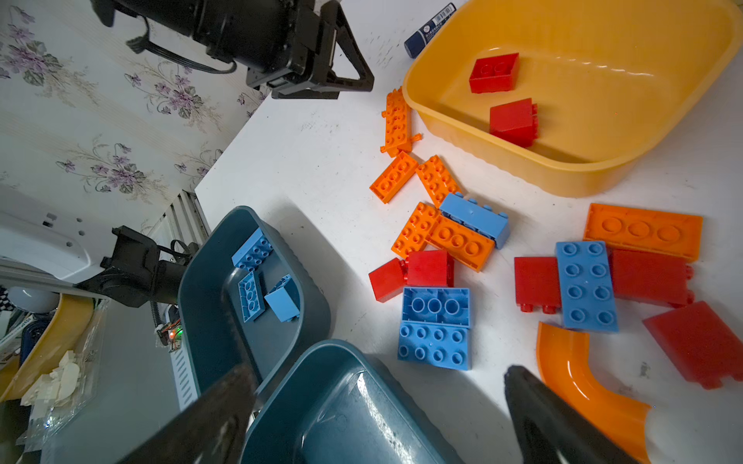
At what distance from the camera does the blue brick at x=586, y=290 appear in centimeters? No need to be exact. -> 20cm.
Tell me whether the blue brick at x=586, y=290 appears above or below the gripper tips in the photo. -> Above.
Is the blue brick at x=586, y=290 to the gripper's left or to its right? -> Right.
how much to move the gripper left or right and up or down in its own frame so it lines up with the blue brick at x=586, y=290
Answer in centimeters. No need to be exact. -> Right 16cm / down 4cm.
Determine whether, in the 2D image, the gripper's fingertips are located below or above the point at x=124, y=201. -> Below.
